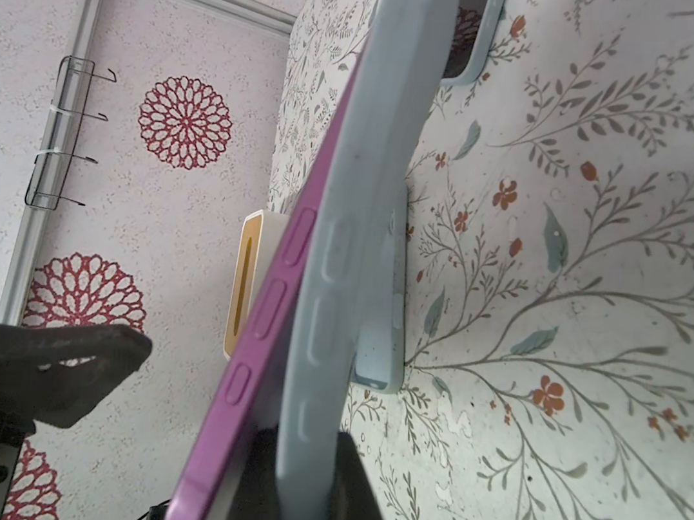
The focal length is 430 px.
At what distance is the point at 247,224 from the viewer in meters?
0.59

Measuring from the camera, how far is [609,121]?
19.6 cm

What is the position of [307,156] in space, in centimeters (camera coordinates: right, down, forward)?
(-5.8, -13.6, 58.8)

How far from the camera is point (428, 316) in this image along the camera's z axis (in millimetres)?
295

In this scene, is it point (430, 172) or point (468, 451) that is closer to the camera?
point (468, 451)

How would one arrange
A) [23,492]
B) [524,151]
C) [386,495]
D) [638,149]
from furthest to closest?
[23,492], [386,495], [524,151], [638,149]

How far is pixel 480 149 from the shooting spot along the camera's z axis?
270mm

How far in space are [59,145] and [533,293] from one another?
74.3 cm

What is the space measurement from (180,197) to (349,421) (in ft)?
1.84

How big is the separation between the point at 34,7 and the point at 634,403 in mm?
937

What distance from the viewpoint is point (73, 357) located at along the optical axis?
0.522 ft

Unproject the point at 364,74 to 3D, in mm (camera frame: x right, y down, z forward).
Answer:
(3, -33, 80)

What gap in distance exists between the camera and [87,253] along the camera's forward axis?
0.70 meters

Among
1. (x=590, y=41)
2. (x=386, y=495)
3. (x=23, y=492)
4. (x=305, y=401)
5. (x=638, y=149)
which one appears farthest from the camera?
(x=23, y=492)

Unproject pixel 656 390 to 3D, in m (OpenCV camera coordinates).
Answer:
(0.109, 0.042, 0.171)

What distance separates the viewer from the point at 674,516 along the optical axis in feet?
0.54

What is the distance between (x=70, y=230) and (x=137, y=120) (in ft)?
0.71

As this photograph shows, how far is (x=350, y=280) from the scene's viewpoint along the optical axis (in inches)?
3.11

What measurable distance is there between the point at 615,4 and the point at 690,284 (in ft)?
0.40

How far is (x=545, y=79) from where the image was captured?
231 mm

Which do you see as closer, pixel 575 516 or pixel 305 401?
pixel 305 401

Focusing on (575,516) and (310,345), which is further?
(575,516)

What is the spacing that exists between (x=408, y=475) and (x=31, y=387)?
222mm
